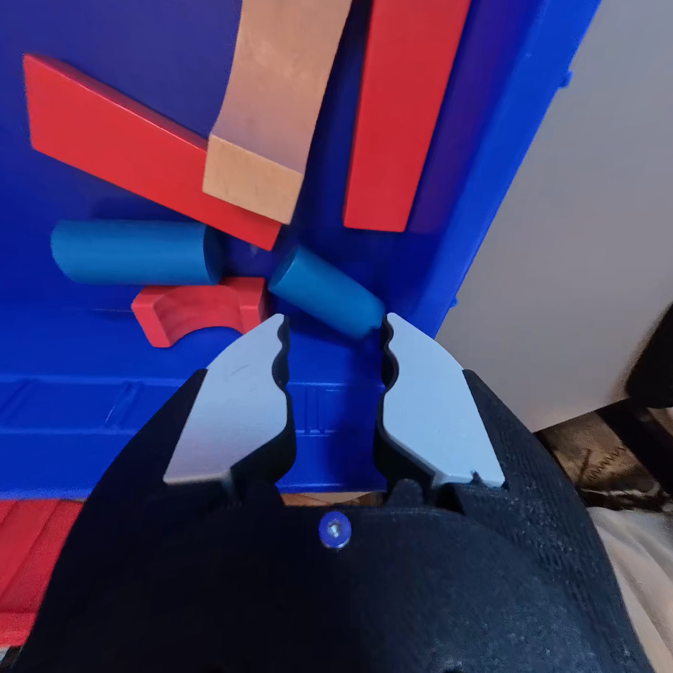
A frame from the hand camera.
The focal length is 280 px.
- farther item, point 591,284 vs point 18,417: point 591,284
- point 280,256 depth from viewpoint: 15.4 cm
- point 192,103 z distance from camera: 11.0 cm
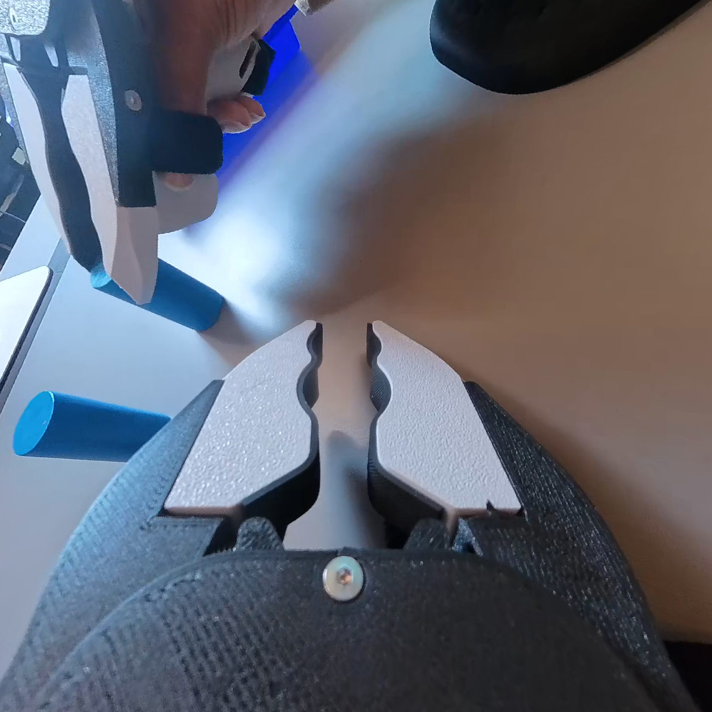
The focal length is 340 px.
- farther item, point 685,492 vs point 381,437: point 685,492
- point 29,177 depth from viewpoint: 161.0 cm
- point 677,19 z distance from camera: 14.6 cm
